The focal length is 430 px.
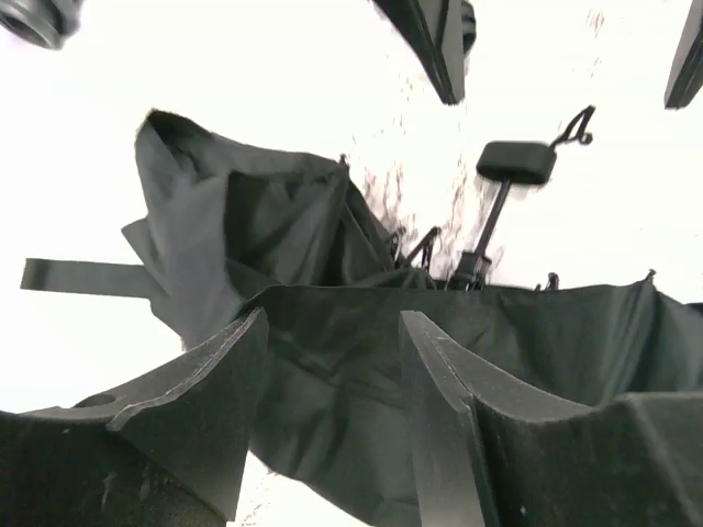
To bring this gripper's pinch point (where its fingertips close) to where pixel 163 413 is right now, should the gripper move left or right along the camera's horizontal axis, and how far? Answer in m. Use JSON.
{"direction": "left", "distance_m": 0.025}

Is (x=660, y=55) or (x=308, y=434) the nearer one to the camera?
(x=308, y=434)

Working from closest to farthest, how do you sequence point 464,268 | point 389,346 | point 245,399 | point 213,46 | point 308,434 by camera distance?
point 245,399 < point 308,434 < point 389,346 < point 464,268 < point 213,46

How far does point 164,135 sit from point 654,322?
27.5 cm

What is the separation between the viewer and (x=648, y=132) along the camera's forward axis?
1.061ft

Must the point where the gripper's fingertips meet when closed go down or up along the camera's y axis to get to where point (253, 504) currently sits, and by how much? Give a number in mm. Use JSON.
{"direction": "down", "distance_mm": 158}

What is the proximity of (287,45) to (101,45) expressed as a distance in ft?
0.646

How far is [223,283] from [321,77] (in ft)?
0.826

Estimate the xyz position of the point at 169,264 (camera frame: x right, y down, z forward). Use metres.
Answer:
(-0.093, -0.002, 0.216)

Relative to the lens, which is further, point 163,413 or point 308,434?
point 308,434

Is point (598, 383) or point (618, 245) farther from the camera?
point (618, 245)

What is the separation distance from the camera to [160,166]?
24.9cm

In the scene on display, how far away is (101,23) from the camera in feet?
1.419

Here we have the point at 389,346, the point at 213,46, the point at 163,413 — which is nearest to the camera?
the point at 163,413

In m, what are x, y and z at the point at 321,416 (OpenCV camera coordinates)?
(-0.014, 0.065, 0.188)

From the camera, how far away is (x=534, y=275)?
318mm

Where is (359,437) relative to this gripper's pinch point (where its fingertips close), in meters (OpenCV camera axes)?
(0.009, 0.055, 0.039)

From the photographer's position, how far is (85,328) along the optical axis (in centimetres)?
37.1

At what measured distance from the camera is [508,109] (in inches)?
13.59

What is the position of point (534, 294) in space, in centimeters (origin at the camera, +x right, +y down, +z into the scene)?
(8.7, 1.3, 20.8)

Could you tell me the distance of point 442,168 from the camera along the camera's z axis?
1.132ft

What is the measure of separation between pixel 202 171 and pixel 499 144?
0.676ft

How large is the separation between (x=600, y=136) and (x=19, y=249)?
1.691 ft

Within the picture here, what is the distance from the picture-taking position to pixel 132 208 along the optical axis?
38.6 cm

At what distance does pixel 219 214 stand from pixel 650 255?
29.7 cm

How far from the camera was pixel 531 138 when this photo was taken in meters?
0.337

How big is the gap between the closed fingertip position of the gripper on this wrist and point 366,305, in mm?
62
